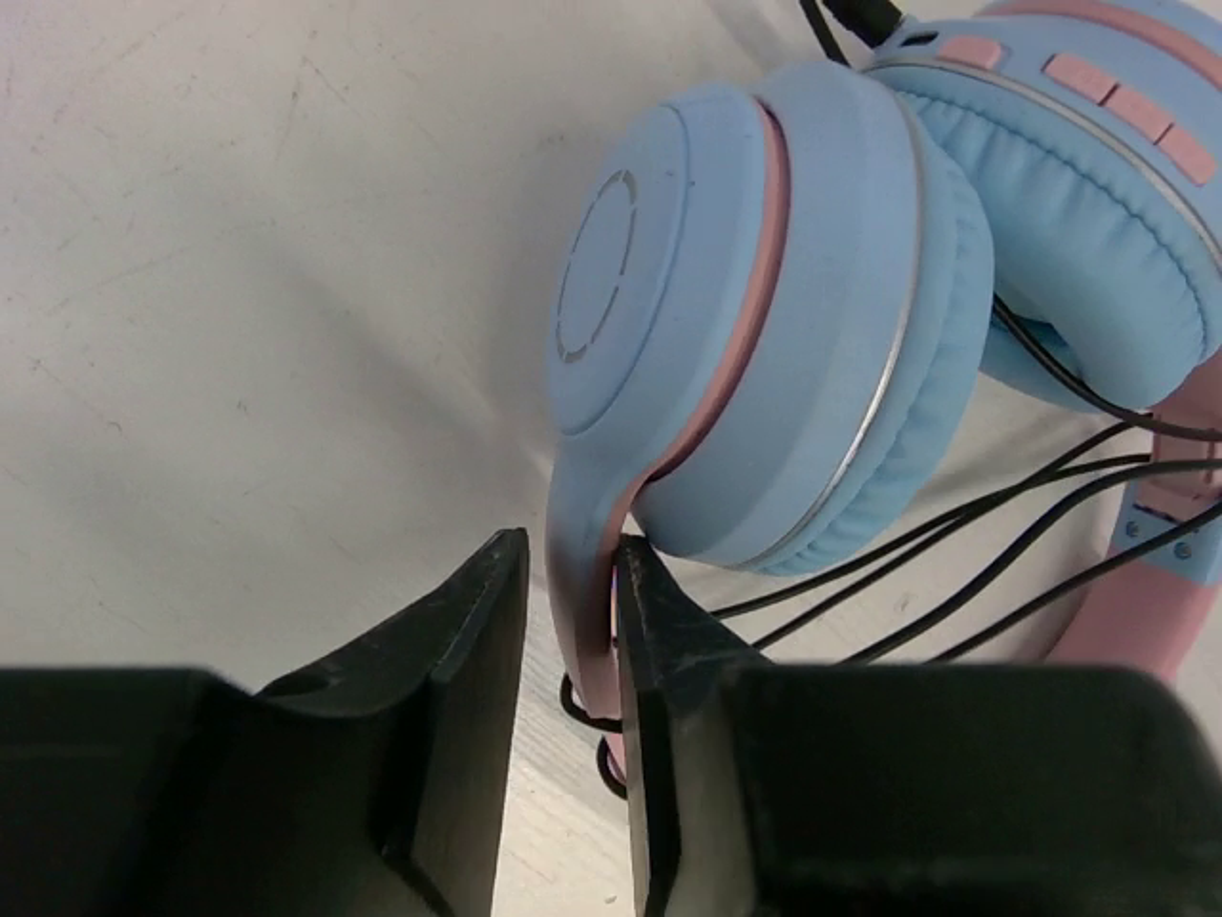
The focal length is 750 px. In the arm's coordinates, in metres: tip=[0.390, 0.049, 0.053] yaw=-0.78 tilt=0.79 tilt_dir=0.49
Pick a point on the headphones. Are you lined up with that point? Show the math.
Headphones: pixel (764, 325)
Where the gripper would land if it went straight down: (569, 550)
Error right in the image ≈ 0.016 m
Error up in the image ≈ 0.042 m
Image right, in the arm's axes = (cos(yaw), sin(yaw)) = (cos(-0.78), sin(-0.78)) = (0.711, -0.703)
Image up, in the arm's axes = (-sin(yaw), cos(yaw)) = (0.703, 0.711)
Move = error right × image right + error up × image up = 0.016 × (0.711, -0.703) + 0.042 × (0.703, 0.711) = (0.041, 0.019) m
Target = tip + move = (0.390, 0.049) + (0.041, 0.019) = (0.431, 0.068) m
Length of the move = √(0.041² + 0.019²) = 0.045 m
Lined up (within 0.02 m)? 0.045 ≥ 0.02, so no
